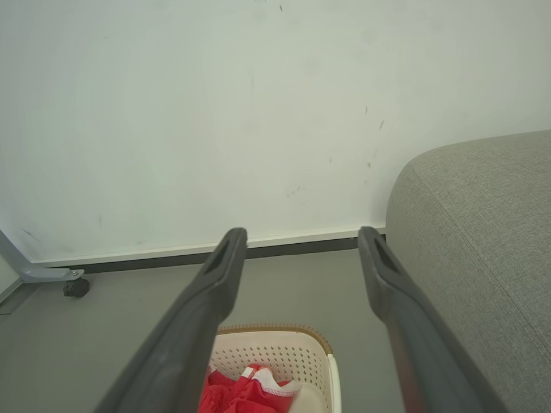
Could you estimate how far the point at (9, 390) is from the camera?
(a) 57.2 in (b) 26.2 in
(b)

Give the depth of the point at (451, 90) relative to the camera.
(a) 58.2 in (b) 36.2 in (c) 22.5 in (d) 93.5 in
(c)

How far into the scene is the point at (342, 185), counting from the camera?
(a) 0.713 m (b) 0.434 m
(a)

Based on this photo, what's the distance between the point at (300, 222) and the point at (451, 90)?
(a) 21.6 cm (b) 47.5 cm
(b)

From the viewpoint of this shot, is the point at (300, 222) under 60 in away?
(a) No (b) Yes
(b)

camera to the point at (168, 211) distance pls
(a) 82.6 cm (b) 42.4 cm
(a)

